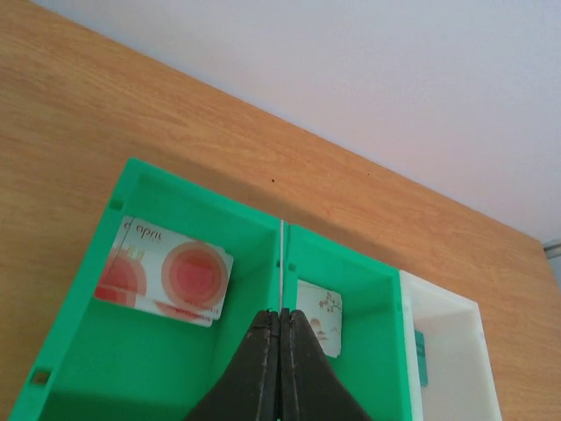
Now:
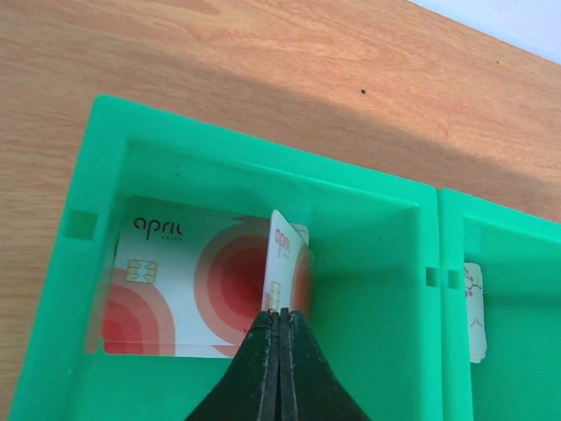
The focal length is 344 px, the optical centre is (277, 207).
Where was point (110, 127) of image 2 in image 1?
[133, 170]
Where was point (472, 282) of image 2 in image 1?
[334, 304]
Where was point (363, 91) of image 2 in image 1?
[273, 180]
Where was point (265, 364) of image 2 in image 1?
on the gripper
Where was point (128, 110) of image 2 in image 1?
[142, 165]
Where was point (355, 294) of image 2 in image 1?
[246, 283]
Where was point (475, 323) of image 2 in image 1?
[334, 329]
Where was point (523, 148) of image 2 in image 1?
[384, 230]
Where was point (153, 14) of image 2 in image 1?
[149, 123]
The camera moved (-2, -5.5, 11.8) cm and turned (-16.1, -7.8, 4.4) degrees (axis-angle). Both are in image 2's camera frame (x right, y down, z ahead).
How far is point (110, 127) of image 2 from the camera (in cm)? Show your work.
Same point in image 1: (133, 170)
Lens distortion: small
Without the rotation = (133, 170) rotated by (16.1, 7.8, -4.4) degrees = (172, 81)
Shift in x = 172 - 110 = 62 px
Pixels from centre = 172 - 277 = -105 px
Depth = (focal length · move right - pixels from centre · move ahead) / shift = (344 · (-2) - (-105) · 11.8) / 62 = (-688 - (-1239)) / 62 = 551 / 62 = 8.9 cm
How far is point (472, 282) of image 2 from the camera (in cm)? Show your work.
Same point in image 1: (334, 304)
Lens distortion: small
Without the rotation = (334, 304) rotated by (16.1, 7.8, -4.4) degrees = (384, 200)
Shift in x = 384 - 472 = -88 px
Pixels from centre = 384 - 277 = 107 px
Depth = (focal length · move right - pixels from centre · move ahead) / shift = (344 · (-2) - 107 · 11.8) / (-88) = (-688 - 1262.6) / (-88) = -1950.6 / (-88) = 22.2 cm
